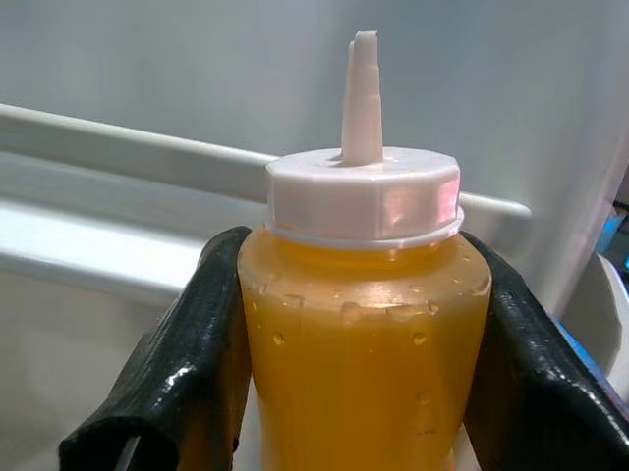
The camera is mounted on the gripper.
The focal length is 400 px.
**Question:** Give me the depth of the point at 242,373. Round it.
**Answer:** About 7 centimeters

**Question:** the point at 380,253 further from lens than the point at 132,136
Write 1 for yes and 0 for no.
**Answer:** 0

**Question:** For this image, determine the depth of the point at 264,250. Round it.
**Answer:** About 7 centimeters

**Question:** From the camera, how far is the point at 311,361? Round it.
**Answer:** About 6 centimeters

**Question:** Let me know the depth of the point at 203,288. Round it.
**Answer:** About 7 centimeters

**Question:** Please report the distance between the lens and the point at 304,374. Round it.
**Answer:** About 6 centimeters

